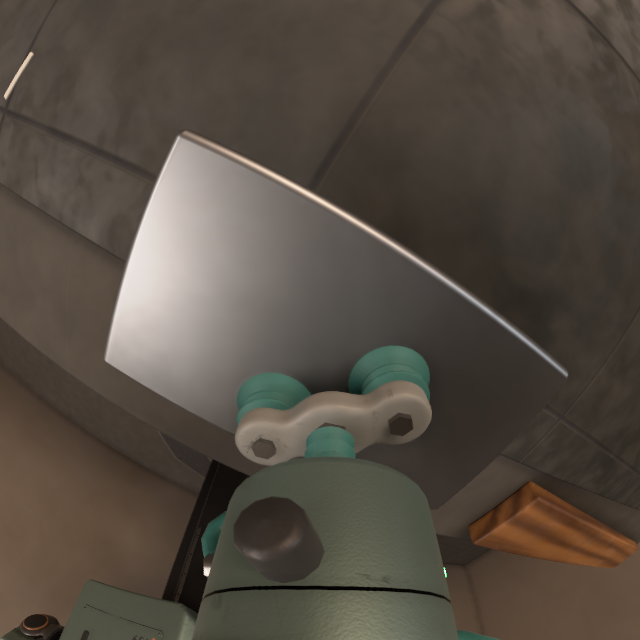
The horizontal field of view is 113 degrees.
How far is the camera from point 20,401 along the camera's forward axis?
1.174 m

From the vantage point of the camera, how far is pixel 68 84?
0.480ft

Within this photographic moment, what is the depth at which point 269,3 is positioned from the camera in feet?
0.436

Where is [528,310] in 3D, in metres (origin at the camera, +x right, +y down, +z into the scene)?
(0.154, -0.007, 0.206)

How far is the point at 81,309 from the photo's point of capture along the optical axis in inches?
8.79

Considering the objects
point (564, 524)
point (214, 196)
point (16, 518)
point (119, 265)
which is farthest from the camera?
point (16, 518)

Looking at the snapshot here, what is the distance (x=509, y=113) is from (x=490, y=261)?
0.338 ft

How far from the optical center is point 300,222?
0.103 meters

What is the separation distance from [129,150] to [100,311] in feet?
0.426

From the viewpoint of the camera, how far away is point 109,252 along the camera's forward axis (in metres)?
0.199

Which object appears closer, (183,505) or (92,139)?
(92,139)

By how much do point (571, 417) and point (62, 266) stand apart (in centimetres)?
49.0

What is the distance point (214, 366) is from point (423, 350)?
0.082 meters

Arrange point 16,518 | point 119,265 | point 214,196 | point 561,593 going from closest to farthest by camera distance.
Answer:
point 214,196
point 119,265
point 16,518
point 561,593

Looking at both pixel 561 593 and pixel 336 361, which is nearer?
pixel 336 361

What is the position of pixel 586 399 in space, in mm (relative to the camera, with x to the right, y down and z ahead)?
(263, 79, 237)

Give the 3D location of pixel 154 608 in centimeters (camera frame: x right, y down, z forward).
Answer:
(-26.7, 46.6, 32.4)

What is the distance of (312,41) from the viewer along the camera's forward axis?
0.475 ft

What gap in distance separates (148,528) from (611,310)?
1.712 meters

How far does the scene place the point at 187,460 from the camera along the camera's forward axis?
39.66 inches

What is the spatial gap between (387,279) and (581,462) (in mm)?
383

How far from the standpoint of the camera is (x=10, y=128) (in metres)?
0.154
